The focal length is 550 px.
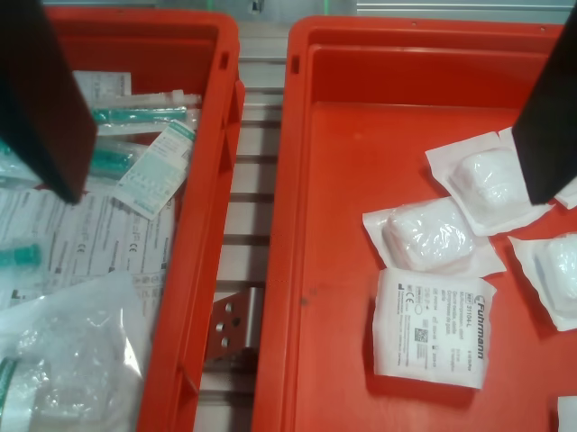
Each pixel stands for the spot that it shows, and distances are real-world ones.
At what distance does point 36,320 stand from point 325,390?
0.196 metres

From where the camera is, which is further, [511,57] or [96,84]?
[96,84]

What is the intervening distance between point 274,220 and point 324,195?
4.23 inches

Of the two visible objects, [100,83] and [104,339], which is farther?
[100,83]

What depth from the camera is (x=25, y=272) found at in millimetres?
393

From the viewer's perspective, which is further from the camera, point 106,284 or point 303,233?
point 303,233

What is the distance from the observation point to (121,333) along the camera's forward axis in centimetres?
36.3

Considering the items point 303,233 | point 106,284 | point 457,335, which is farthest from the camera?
point 303,233

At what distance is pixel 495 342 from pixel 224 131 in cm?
23.9

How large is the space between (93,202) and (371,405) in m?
0.253

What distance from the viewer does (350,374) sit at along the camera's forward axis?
36.7 cm

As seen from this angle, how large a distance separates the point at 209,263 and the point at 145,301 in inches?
1.98

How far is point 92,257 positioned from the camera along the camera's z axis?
401 millimetres

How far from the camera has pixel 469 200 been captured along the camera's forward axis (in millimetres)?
420

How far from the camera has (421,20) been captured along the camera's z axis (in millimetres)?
436

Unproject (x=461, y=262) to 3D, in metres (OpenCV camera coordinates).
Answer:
(0.122, 0.037, 0.391)

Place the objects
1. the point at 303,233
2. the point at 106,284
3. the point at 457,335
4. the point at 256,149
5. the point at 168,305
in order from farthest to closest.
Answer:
the point at 256,149
the point at 303,233
the point at 106,284
the point at 457,335
the point at 168,305

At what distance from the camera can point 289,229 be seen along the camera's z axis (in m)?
0.341

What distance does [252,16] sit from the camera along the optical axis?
557 mm

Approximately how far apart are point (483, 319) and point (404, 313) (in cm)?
5.1

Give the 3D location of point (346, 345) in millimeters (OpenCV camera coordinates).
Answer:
(40, 93, 378)

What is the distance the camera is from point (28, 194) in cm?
43.0

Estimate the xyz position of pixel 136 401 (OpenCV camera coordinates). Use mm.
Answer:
(-96, 121, 348)
